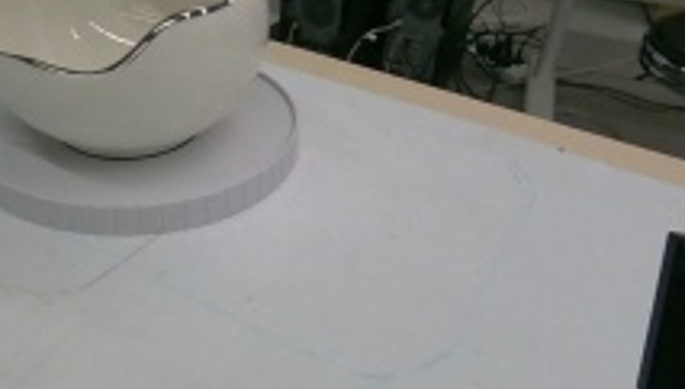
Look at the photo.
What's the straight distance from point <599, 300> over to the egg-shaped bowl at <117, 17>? 263 mm.
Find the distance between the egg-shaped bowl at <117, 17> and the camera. 354 mm.
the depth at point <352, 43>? 1735 mm.
